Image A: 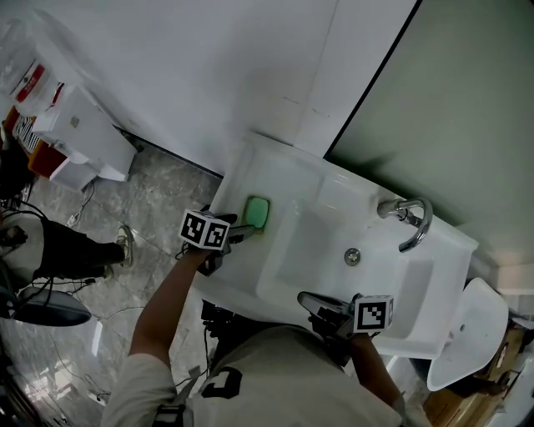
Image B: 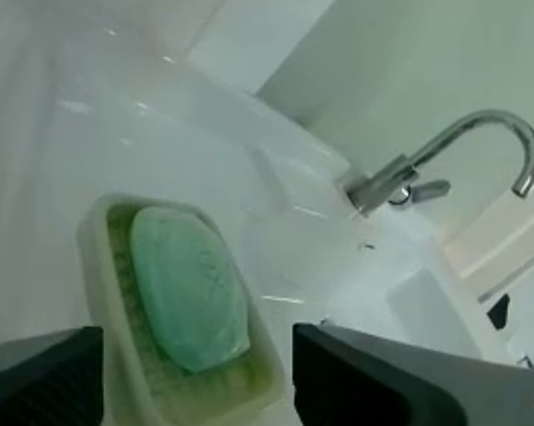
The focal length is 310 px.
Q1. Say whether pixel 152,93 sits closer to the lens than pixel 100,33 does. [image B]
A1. No

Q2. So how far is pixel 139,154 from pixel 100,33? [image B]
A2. 4.4 in

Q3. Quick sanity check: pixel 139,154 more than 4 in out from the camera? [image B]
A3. Yes

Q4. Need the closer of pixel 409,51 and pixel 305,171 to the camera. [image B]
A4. Pixel 305,171

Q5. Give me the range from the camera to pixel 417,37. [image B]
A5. 19.7 in

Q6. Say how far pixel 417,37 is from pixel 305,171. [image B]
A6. 14.3 in

